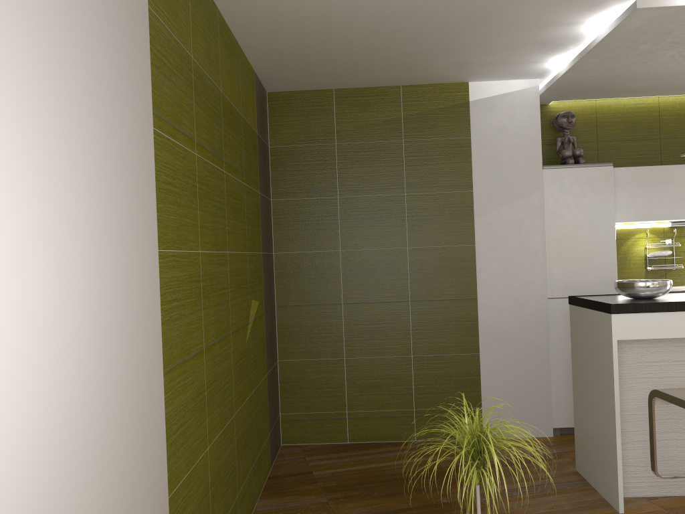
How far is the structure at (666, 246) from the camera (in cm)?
493.3
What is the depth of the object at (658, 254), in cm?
490.1
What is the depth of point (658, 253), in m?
4.876
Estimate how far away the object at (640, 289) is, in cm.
353.5
